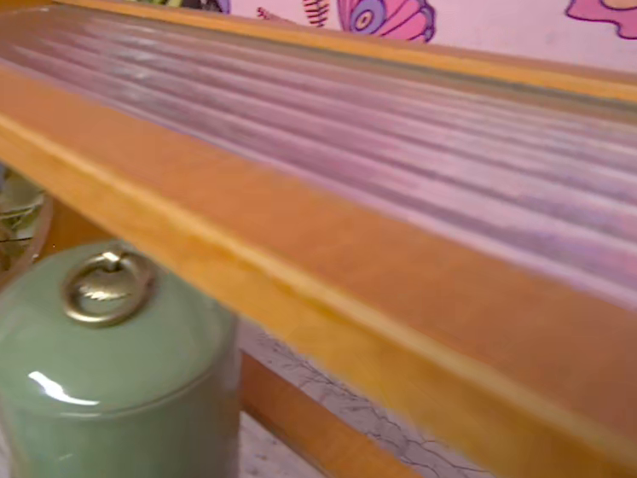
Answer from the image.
| farther item, point (199, 219) vs point (225, 35) | Point (225, 35). |
| point (635, 375) camera distance | 2.1 in. |
| range point (286, 114) to point (199, 219) | 2.3 in. |
| distance point (289, 95) to point (635, 375) | 3.9 in. |
| point (627, 311) distance from point (66, 389) | 4.7 in. |
